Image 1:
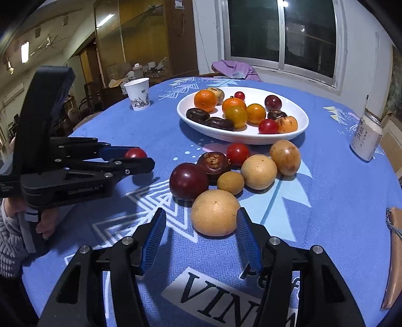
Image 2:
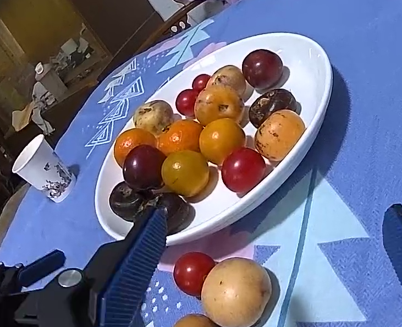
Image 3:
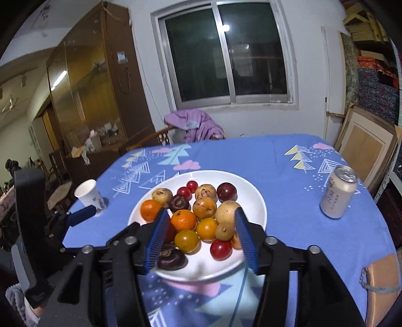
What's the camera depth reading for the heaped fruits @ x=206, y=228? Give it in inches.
8.9
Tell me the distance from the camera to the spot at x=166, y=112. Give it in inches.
54.5
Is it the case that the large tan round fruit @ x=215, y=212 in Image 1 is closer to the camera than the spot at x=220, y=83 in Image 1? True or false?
true
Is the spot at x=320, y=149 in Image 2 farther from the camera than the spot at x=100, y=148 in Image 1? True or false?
true
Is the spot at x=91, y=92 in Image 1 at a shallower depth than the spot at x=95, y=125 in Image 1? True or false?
false
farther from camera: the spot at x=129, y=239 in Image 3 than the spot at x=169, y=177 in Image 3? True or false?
false
